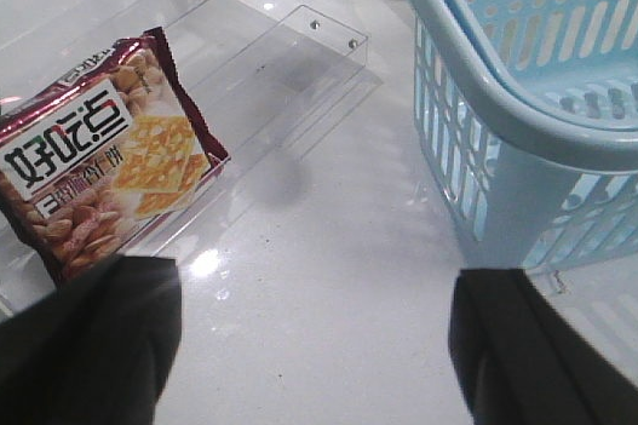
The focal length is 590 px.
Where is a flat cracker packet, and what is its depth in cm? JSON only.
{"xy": [95, 161], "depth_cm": 36.7}
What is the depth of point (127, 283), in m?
0.10
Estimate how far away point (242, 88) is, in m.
0.53
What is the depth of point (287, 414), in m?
0.36
